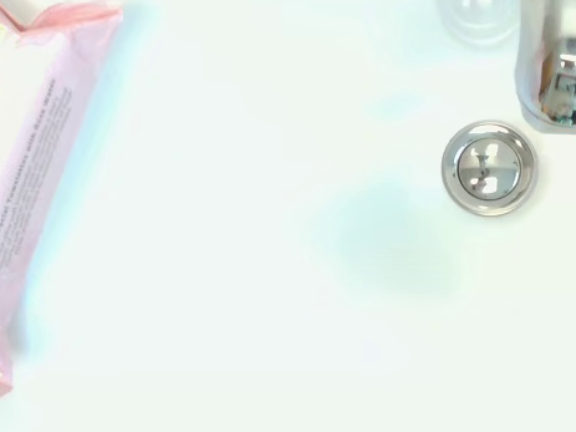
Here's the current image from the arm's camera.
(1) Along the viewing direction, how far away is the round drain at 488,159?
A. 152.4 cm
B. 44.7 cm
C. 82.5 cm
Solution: B. 44.7 cm
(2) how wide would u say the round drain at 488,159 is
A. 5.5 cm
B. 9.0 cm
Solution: A. 5.5 cm
